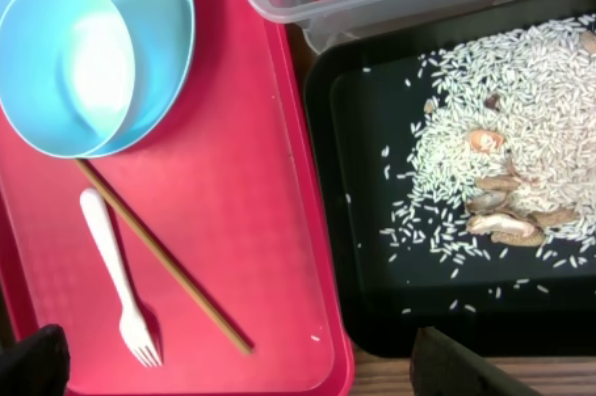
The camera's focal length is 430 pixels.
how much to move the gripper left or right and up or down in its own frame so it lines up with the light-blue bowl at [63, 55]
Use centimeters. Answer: 14.1 centimeters to the left, then 2.9 centimeters up
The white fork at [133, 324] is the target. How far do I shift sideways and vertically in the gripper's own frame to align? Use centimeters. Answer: 8.8 centimeters to the left, then 17.4 centimeters down
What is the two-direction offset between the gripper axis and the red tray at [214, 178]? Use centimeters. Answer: 1.9 centimeters to the left, then 5.2 centimeters down
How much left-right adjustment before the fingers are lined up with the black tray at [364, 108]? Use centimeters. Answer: 7.9 centimeters to the right
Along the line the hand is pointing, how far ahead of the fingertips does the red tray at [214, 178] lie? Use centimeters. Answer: about 21.9 centimeters
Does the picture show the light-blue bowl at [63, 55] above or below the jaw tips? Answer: above
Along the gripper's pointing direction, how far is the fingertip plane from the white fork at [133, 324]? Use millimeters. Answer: about 199 millimeters
